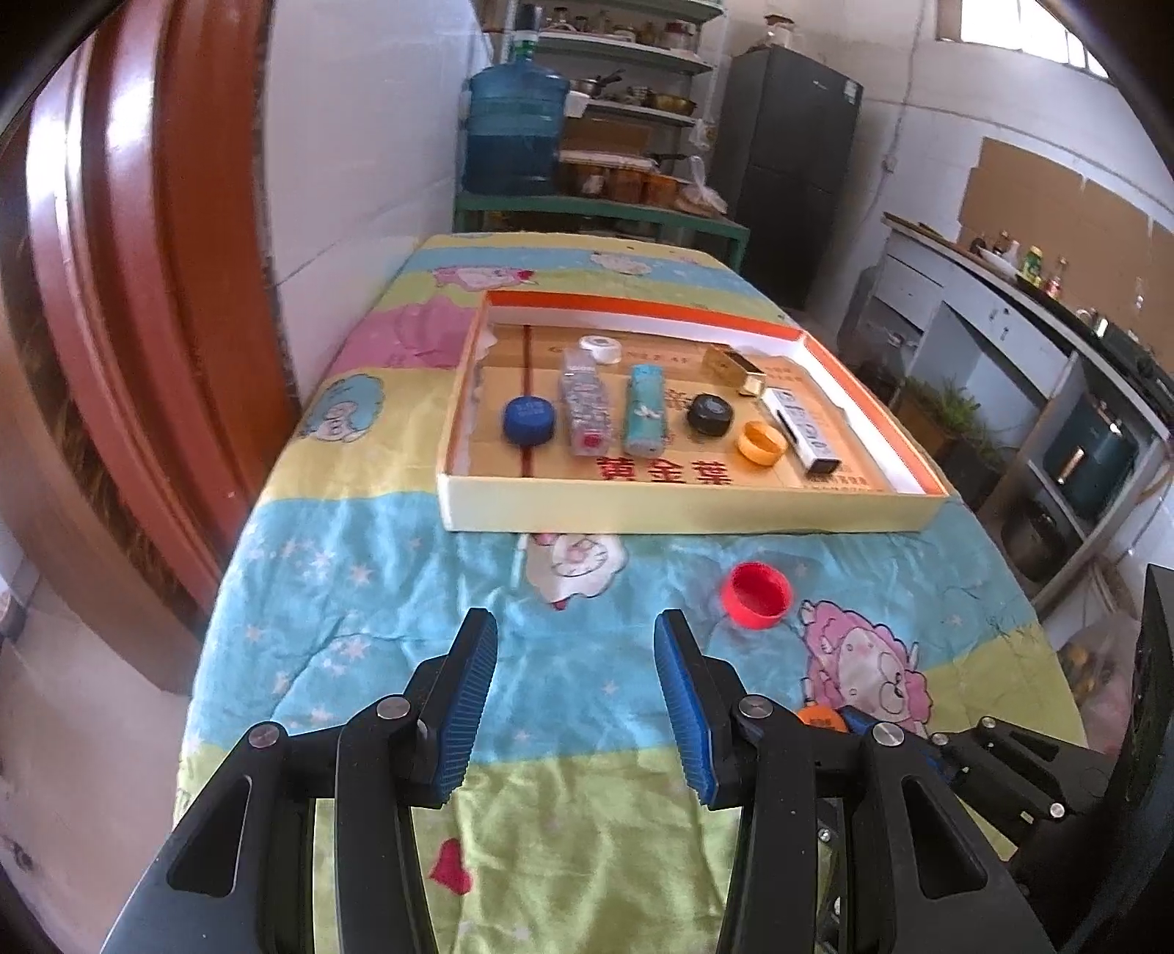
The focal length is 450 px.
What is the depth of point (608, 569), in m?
0.192
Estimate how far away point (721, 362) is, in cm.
32.7
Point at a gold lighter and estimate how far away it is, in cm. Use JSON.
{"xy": [723, 362], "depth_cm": 32.3}
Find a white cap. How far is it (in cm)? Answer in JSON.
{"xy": [605, 349], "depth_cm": 31.0}
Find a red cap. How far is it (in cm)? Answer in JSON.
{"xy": [756, 594], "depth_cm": 19.1}
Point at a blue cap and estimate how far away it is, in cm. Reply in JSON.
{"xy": [527, 419], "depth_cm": 23.9}
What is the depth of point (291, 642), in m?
0.147
